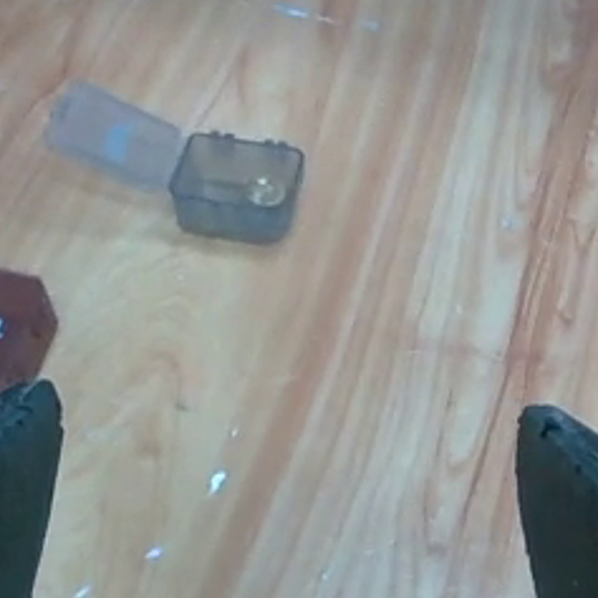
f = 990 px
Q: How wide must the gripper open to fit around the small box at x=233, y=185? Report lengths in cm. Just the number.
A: 3.9
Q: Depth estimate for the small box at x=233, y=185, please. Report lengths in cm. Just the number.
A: 30.9
